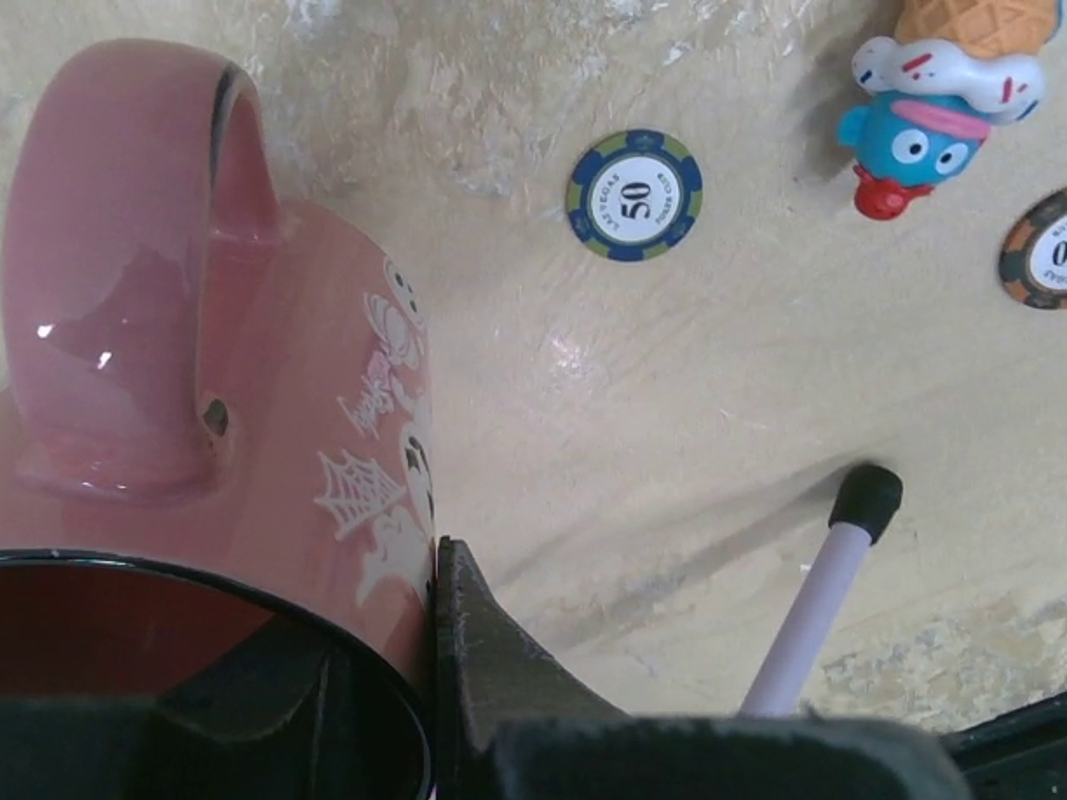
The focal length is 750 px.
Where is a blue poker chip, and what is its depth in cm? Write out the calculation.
Pixel: (635, 190)
Endpoints: (565, 195), (701, 195)
Apparent span = 701 - 565 = 136 px
True span ~ 4.0 cm
Depth = focal length * true span / apparent span = 750 * 4.0 / 136 = 22.1 cm
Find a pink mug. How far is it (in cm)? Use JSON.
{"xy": [173, 492], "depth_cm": 8.5}
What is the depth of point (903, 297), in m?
0.237
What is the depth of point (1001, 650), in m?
0.325
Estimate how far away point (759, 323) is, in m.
0.247
